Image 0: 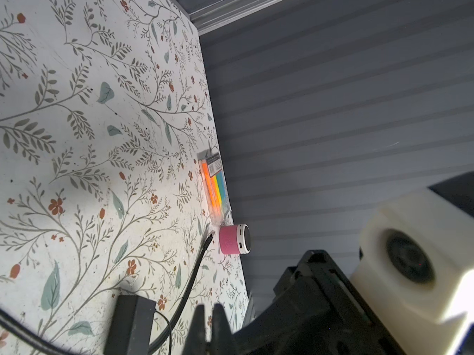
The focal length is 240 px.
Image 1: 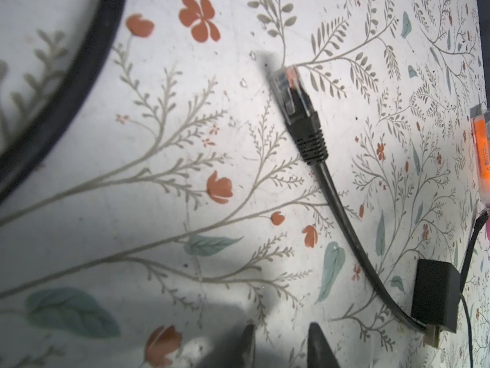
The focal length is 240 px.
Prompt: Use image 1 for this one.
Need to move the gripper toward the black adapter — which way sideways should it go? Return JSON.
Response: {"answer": "right"}

